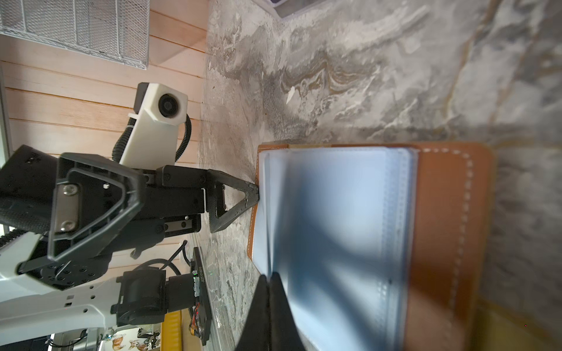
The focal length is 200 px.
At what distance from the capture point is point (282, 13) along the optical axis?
0.152 metres

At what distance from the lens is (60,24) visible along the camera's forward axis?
1.203 ft

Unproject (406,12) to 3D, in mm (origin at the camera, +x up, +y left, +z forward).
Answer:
(59, -55, 77)

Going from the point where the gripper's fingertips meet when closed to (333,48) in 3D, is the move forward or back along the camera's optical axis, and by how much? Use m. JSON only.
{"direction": "forward", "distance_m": 0.018}

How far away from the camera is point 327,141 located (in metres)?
0.113

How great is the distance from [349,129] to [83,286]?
468 millimetres

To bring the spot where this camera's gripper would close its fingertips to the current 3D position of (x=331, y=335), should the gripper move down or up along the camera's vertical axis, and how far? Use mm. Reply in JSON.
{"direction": "down", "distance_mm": 25}

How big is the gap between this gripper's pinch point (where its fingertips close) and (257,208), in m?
0.092

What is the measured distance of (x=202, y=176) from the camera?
22.3 cm

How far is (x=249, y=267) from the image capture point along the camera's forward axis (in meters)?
0.207

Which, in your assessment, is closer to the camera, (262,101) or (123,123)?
(262,101)

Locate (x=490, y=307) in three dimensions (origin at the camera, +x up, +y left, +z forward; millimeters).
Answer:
(-35, -62, 55)

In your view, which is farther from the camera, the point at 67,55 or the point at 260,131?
the point at 67,55

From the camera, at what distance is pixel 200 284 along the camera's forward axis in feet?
1.327

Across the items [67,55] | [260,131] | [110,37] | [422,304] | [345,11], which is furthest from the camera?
[67,55]

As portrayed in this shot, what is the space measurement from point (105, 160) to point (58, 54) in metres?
0.584

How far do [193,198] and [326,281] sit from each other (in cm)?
16.2

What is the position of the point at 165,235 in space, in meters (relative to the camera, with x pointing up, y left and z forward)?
(-0.060, 0.103, 0.197)

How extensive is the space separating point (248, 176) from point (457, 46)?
0.179 metres

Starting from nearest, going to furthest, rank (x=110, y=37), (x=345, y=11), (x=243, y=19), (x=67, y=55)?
(x=345, y=11) → (x=243, y=19) → (x=110, y=37) → (x=67, y=55)

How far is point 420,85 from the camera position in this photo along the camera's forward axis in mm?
72

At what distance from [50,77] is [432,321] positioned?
0.753m

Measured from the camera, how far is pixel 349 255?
88 mm

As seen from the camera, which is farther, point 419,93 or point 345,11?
point 345,11

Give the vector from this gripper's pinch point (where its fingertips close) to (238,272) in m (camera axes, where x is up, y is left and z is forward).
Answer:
(-0.060, 0.033, 0.138)

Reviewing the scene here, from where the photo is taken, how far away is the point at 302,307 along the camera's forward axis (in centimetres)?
11.4
